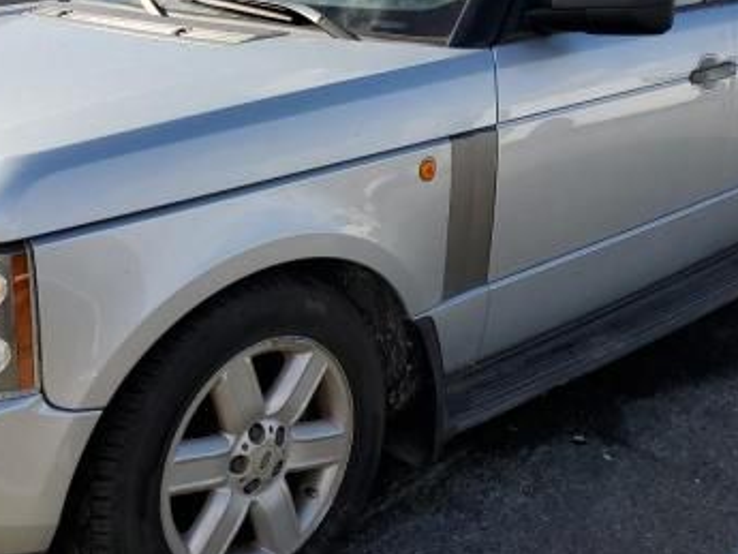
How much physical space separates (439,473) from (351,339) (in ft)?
2.87

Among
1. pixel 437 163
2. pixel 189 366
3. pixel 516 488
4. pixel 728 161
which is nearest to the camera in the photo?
pixel 189 366

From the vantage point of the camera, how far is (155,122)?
219 cm

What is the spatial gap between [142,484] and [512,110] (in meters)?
1.32

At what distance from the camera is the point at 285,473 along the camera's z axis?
103 inches

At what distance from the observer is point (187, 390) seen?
7.42ft

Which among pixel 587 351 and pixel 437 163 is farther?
pixel 587 351

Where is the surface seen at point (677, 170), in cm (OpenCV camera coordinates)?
(97, -34, 357)

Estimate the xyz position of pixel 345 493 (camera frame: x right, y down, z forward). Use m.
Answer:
(-0.06, 0.53, 2.76)

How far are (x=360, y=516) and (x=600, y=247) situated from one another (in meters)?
1.06

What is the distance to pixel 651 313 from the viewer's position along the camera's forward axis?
12.0 feet

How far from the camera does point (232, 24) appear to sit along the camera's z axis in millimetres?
2990

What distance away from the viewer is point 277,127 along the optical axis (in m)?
2.33

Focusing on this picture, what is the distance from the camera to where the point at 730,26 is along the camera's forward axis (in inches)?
146

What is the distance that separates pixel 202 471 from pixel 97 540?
265 millimetres

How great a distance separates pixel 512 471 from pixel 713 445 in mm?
704

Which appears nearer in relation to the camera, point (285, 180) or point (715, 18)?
point (285, 180)

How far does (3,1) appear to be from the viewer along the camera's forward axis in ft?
67.2

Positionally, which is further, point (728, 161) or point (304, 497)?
point (728, 161)

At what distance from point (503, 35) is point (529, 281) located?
2.25ft

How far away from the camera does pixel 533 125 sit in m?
2.91

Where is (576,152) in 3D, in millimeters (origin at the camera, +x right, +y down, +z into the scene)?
(566, -342, 3081)

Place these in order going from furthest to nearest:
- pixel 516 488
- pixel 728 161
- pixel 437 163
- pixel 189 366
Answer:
pixel 728 161 > pixel 516 488 > pixel 437 163 > pixel 189 366
